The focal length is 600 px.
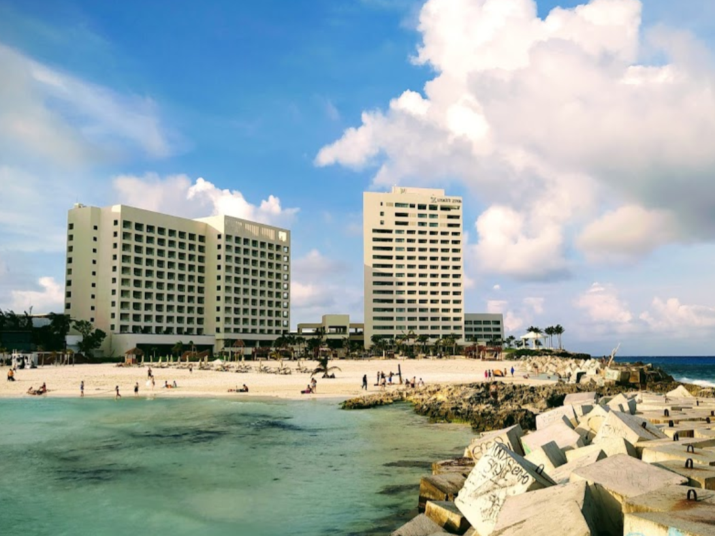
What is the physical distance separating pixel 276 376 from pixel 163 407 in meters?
27.7

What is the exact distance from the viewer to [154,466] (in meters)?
21.8

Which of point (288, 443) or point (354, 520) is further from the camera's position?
point (288, 443)

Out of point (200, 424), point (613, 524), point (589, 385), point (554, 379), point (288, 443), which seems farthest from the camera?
point (554, 379)

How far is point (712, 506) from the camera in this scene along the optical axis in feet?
22.1

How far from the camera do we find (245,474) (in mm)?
19846

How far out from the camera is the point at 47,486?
19.1 m

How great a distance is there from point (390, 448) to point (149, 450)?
1013 cm

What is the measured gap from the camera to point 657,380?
5710cm

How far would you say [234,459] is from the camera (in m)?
22.6

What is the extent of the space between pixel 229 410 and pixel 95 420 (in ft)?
26.5

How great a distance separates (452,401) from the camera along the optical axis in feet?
112

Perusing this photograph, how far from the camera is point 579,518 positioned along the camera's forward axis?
21.9 feet

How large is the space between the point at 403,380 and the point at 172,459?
42.0 metres

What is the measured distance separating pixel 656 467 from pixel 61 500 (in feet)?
51.4

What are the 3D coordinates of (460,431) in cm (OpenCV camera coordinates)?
(466, 743, 2667)

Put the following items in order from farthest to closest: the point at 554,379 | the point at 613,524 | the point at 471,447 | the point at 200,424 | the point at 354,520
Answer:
the point at 554,379
the point at 200,424
the point at 471,447
the point at 354,520
the point at 613,524

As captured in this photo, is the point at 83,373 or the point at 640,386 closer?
the point at 640,386

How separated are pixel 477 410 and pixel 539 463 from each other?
63.0 feet

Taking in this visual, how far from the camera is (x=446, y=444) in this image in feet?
76.3

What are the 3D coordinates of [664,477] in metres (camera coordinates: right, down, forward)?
(4.50, 3.08, 8.45)

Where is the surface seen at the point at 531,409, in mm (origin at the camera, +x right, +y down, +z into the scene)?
(9071, 7378, 30380)

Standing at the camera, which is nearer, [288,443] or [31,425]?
[288,443]
